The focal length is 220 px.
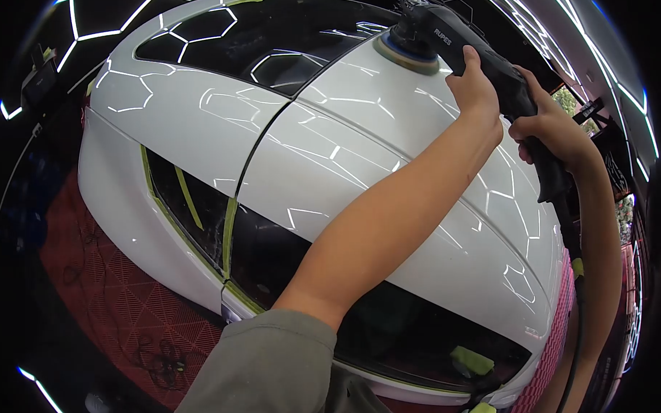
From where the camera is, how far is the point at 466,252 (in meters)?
0.266

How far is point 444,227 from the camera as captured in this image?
0.276 metres

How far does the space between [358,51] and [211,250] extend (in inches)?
28.12

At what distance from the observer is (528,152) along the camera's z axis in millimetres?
170

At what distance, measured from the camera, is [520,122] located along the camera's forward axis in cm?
15.7

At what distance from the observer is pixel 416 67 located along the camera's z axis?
1.047 ft

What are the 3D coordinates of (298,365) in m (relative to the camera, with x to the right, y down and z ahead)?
(-0.020, 0.105, 0.119)

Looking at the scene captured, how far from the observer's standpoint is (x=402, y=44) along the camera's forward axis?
297 mm

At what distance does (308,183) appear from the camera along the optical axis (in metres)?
0.354

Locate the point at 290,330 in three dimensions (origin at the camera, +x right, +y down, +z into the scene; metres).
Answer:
(-0.028, 0.086, 0.135)

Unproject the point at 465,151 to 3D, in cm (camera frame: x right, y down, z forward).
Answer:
(11.6, -4.7, 16.0)

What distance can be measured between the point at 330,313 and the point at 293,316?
0.095ft

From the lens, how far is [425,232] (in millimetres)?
179

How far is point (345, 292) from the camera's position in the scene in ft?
0.528
